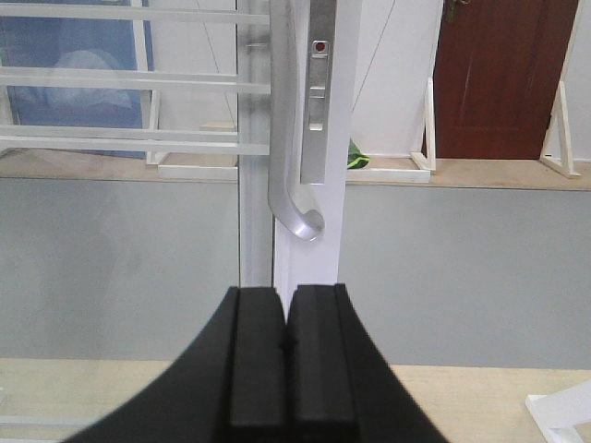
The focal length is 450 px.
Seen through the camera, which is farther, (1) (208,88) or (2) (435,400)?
(2) (435,400)

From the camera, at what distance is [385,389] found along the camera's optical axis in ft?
0.253

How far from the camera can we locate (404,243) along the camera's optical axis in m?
2.035

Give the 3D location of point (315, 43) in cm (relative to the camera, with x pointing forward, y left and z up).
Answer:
(45.9, -3.0, 16.0)

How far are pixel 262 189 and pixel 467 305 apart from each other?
127.4 cm

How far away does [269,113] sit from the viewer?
49.9cm

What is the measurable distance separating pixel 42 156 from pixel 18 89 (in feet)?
0.245

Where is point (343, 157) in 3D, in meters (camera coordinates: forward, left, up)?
(0.507, -0.065, 0.051)

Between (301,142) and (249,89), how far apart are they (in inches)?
3.14

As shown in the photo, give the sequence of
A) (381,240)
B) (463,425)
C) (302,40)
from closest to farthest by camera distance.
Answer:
(302,40) → (463,425) → (381,240)

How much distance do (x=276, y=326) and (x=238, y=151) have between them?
1.435 ft

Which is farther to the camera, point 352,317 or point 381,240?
point 381,240

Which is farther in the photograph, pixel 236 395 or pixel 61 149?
pixel 61 149

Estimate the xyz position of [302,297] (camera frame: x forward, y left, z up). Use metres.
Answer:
(0.102, -0.004, -0.021)

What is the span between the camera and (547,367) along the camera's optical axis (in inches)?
51.55

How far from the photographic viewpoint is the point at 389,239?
81.41 inches

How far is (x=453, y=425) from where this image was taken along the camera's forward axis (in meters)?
1.078

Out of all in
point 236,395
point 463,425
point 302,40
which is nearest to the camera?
point 236,395

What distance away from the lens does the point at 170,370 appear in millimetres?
83

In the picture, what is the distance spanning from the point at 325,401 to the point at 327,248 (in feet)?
1.534

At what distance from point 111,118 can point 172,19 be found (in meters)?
0.124

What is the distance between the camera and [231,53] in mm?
481

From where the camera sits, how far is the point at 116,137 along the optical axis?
50.6cm
